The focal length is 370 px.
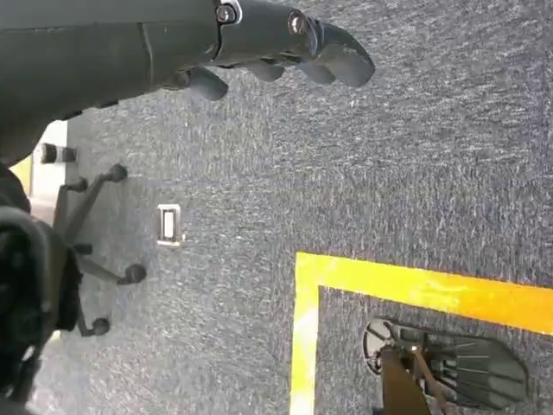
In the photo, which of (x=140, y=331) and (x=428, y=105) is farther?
(x=140, y=331)

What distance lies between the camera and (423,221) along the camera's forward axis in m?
0.59

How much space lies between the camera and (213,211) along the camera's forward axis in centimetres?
93.0

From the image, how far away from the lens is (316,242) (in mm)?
725

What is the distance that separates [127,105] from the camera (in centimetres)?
120.3

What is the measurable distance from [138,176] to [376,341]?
862 mm

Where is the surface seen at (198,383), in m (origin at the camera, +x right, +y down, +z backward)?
(-0.207, 0.467, -0.977)

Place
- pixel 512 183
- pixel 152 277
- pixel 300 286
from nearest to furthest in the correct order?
pixel 512 183
pixel 300 286
pixel 152 277

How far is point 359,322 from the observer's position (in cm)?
66.2

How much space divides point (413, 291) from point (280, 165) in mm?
365

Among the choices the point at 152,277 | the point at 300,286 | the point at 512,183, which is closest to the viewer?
the point at 512,183

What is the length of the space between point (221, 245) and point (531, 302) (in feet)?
2.09

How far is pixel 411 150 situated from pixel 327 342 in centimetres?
38.8

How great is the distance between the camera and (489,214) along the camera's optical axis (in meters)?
0.53

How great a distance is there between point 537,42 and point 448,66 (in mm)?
113

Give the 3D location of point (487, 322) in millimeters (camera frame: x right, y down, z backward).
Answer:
(301, 163, -520)

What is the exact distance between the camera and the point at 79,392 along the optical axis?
1458mm

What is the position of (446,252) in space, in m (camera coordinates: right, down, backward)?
(0.261, 0.068, -0.563)

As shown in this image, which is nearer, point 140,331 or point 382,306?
point 382,306

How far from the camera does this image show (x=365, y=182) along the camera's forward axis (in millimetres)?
657

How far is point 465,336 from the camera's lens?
53.1 centimetres

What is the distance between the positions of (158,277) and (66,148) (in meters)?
0.75
